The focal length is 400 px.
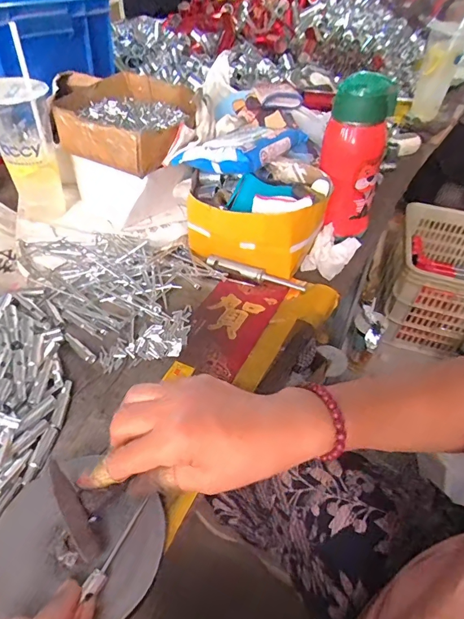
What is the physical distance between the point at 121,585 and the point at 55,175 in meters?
0.532

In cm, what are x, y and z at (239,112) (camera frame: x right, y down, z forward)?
(1.2, -33.3, 67.8)

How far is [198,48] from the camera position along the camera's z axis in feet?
3.126

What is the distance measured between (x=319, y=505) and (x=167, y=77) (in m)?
0.876

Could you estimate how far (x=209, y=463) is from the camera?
0.920 feet

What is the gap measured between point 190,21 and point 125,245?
2.693ft

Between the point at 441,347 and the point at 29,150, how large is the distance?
1.123 metres

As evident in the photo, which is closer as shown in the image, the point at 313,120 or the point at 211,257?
the point at 211,257

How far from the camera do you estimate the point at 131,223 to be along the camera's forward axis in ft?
2.026

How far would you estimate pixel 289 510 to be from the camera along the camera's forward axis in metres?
0.445

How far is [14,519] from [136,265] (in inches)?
12.17

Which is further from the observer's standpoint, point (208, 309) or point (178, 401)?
point (208, 309)

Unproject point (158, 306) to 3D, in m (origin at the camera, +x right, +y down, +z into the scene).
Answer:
(-0.089, -0.004, 0.481)

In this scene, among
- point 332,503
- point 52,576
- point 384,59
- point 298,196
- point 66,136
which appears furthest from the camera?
point 384,59

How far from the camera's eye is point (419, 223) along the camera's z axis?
4.280 feet

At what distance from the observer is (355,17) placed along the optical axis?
1265mm

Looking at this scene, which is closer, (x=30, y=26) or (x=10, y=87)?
(x=10, y=87)

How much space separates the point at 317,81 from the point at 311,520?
0.741m

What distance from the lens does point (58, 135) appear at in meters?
0.564

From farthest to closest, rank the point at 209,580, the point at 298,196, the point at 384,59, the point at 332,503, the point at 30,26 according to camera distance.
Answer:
the point at 384,59, the point at 209,580, the point at 30,26, the point at 298,196, the point at 332,503

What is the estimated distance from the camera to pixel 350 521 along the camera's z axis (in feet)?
1.427

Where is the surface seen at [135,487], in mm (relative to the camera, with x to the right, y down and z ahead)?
(-76, 140, 315)

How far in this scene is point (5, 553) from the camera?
0.967 ft
